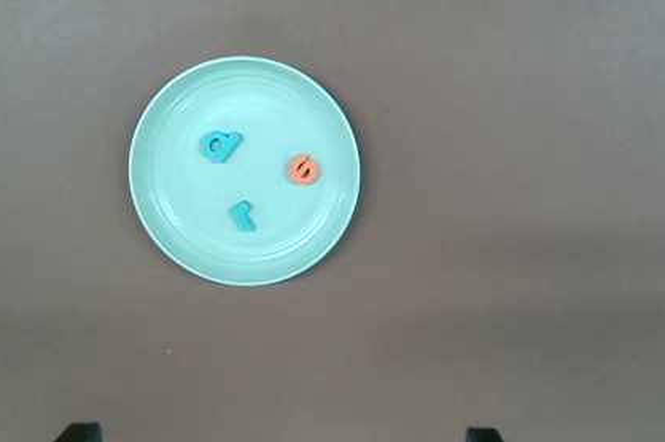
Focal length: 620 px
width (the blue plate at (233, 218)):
19.7 centimeters
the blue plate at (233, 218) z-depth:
55.5 centimeters
